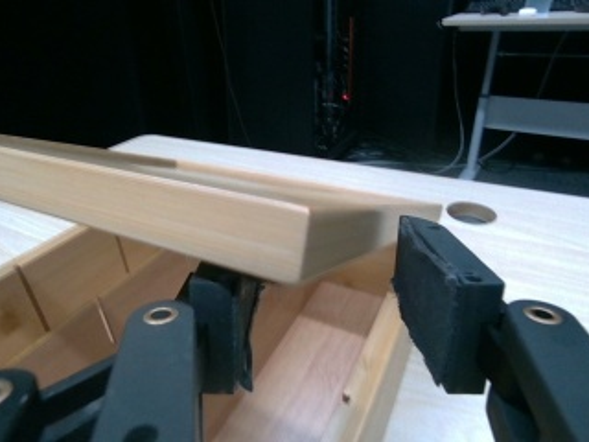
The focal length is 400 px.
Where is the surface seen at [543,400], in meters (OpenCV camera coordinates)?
(0.032, 0.023, 0.052)

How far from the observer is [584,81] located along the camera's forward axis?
1706 mm

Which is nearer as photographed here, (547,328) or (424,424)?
(547,328)

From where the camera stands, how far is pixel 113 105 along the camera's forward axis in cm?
142.5

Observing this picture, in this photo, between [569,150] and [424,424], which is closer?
[424,424]

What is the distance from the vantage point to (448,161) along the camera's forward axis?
7.228 feet

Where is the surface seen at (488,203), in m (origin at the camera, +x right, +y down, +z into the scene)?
(0.218, -0.020, 0.447)

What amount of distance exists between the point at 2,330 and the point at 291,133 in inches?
63.51

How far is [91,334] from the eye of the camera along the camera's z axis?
20.7cm

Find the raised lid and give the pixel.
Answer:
(181,216)

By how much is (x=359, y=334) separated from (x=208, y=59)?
5.134 feet

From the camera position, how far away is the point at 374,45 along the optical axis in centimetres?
211.9

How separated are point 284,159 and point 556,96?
1758mm

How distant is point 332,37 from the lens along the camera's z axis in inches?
79.40

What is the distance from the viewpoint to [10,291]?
0.234m

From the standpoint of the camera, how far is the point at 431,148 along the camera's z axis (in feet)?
7.173

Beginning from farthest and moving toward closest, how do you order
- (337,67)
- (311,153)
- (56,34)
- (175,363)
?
(337,67), (311,153), (56,34), (175,363)

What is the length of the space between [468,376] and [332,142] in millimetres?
2198
